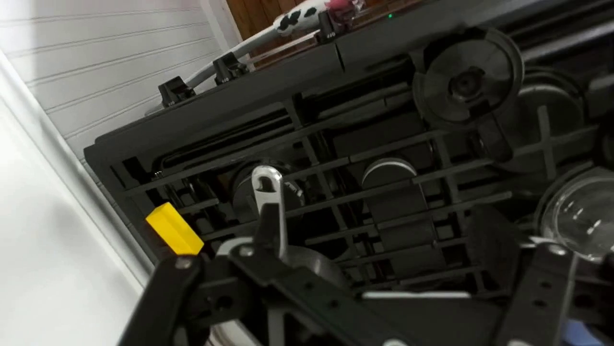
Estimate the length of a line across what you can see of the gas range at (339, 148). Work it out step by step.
Actual size ≈ 61.0 cm
Opposite edges: (87, 148), (593, 148)
Size in pixels = 593 − 87 = 506 px
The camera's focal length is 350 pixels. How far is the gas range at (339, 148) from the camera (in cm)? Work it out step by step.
Distance from the camera = focal length × actual size / size in pixels = 350 × 61.0 / 506 = 42.2 cm
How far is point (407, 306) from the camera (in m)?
0.092
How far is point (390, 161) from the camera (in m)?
0.433
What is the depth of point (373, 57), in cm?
36.4
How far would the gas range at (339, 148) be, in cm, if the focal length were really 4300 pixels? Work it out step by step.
Distance from the camera = focal length × actual size / size in pixels = 4300 × 61.0 / 506 = 518.4 cm
